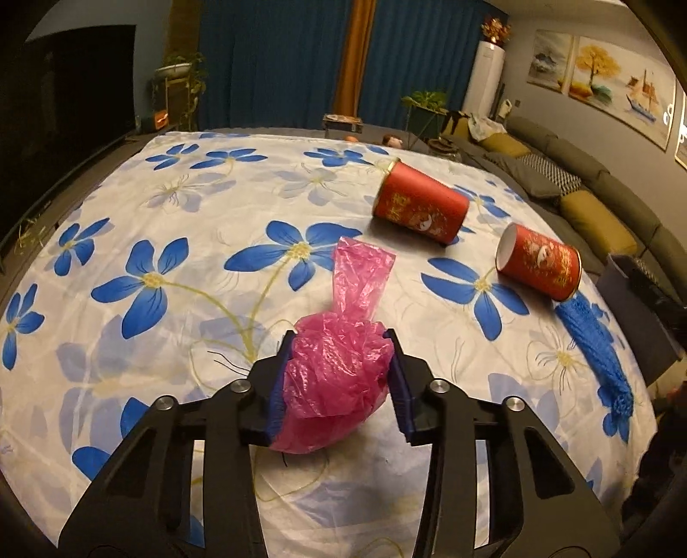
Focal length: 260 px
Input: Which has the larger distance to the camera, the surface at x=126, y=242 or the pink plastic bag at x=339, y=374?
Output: The surface at x=126, y=242 is the farther one.
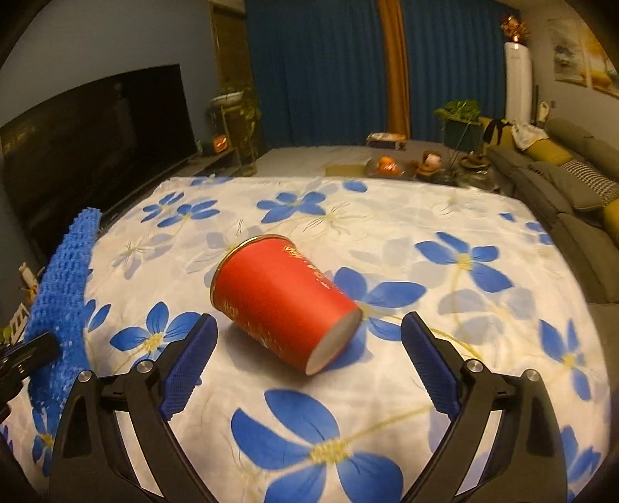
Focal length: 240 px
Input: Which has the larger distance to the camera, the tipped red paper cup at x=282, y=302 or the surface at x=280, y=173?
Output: The surface at x=280, y=173 is the farther one.
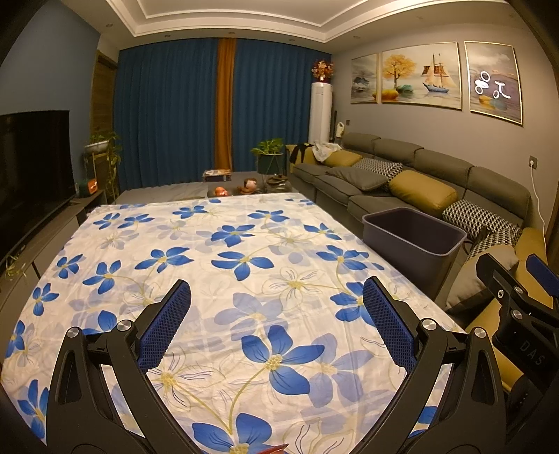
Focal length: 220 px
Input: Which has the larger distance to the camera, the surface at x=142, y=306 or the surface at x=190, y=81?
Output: The surface at x=190, y=81 is the farther one.
